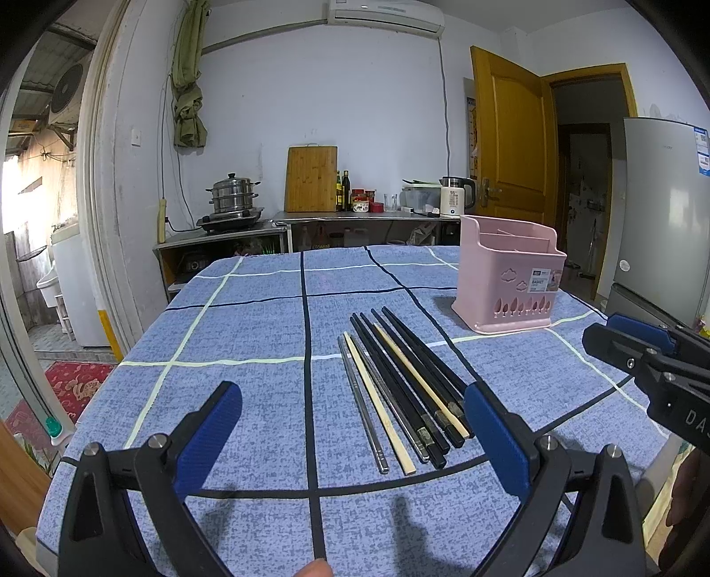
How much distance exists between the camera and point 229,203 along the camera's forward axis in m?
1.282

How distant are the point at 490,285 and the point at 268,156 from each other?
166.9 centimetres

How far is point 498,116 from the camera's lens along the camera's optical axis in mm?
1243

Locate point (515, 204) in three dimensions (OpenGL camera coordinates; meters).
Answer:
(1.109, 0.675, -1.511)

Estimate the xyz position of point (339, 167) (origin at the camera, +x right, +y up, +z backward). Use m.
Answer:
(-0.072, 0.886, -1.601)

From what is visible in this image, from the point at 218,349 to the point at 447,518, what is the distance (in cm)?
28.3

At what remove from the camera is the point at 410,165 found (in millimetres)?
1657

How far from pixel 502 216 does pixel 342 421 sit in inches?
70.51

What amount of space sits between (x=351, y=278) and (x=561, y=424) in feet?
1.368

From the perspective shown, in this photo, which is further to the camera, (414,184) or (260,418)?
(414,184)

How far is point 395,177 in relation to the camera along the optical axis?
1676 millimetres

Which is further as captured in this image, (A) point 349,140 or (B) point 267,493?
(A) point 349,140

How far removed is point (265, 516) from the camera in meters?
0.125

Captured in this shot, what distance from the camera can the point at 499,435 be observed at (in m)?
0.072

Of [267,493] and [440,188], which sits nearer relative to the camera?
[267,493]

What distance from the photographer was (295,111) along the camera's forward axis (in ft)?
4.618

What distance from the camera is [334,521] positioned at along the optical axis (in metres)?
0.126
